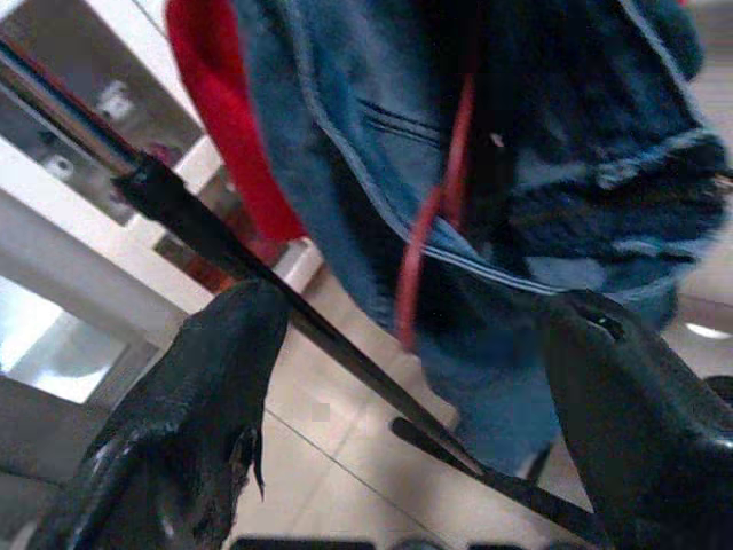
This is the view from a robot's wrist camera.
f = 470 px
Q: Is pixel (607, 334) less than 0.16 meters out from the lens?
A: Yep.
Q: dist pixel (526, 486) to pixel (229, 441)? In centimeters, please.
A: Roughly 81.2 centimeters.
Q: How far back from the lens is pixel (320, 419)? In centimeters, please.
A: Maybe 103.0 centimeters.
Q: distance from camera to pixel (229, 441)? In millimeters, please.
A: 69 millimeters.
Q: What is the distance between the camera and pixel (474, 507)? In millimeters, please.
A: 800 millimeters or so.
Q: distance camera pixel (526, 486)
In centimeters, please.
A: Around 76.6 centimeters.
